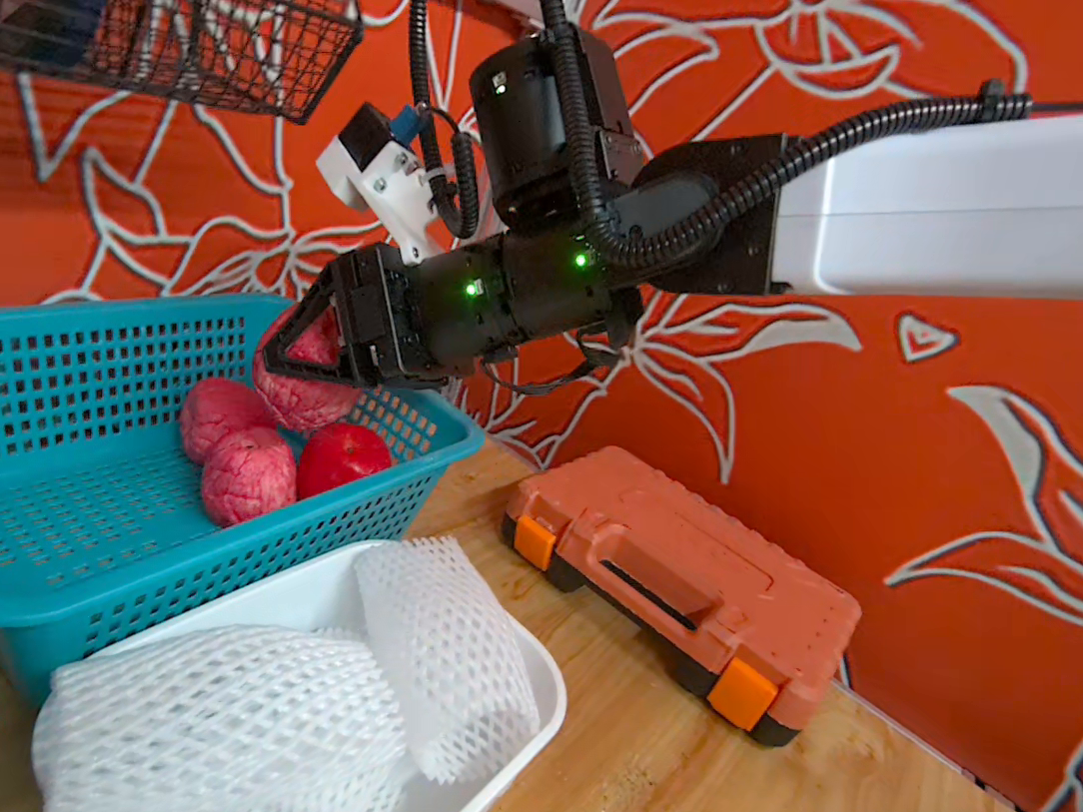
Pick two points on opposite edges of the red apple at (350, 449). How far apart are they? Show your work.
Actual span ≈ 6.8 cm
Edge pixels: (298, 468), (382, 438)
Span in pixels = √((382 - 298)² + (468 - 438)²) = 89 px
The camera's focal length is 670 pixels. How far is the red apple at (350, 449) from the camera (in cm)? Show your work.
Depth = focal length × actual span / span in pixels = 670 × 6.8 / 89 = 51.2 cm
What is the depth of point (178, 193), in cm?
51.6
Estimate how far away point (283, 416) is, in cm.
46.1
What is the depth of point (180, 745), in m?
0.257
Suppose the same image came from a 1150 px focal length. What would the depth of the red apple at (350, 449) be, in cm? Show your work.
Depth = focal length × actual span / span in pixels = 1150 × 6.8 / 89 = 87.9 cm
